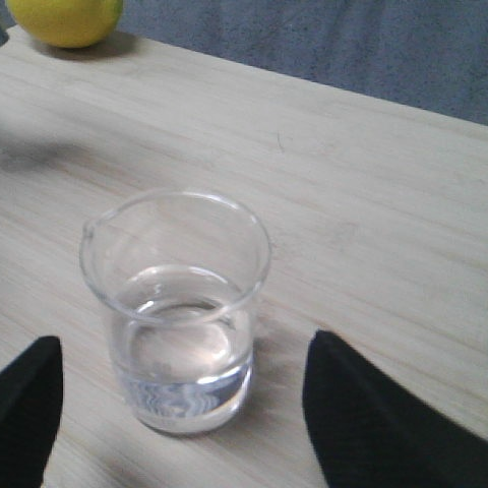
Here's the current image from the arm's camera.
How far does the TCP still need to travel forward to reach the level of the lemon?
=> 25.7 cm
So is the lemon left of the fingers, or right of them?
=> left
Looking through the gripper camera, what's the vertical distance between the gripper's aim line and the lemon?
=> up 8.4 cm
